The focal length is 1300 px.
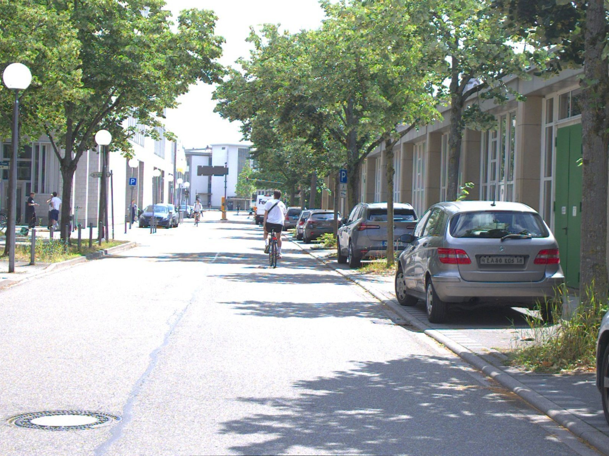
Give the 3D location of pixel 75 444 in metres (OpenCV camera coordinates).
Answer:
(-1.41, 1.32, 7.99)

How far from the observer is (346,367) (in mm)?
12202

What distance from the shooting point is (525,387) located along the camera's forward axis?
10.9m

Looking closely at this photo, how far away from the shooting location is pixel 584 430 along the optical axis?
8992 mm

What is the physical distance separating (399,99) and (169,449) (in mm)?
20892

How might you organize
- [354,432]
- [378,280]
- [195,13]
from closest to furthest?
[354,432]
[378,280]
[195,13]

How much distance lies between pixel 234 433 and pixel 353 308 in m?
11.1

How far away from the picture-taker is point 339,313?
1841 centimetres

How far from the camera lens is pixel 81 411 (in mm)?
9231

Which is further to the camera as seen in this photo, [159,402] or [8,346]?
[8,346]

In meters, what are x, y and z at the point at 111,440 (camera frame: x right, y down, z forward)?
(-1.20, 1.32, 8.13)

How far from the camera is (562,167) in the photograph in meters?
30.0

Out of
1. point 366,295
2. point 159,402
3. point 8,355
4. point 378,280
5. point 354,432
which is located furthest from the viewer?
point 378,280

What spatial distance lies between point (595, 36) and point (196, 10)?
26.2 metres

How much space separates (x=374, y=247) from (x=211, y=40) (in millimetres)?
10041

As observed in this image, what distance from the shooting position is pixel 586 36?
14427mm

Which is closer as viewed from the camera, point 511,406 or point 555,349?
point 511,406

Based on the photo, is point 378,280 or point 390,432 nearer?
point 390,432

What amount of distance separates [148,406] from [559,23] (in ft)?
22.9

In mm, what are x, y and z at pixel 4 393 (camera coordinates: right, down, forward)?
(-2286, 1256, 9913)

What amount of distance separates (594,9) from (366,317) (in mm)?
5719

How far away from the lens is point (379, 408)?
9.93 m

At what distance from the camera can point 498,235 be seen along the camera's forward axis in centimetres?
1696
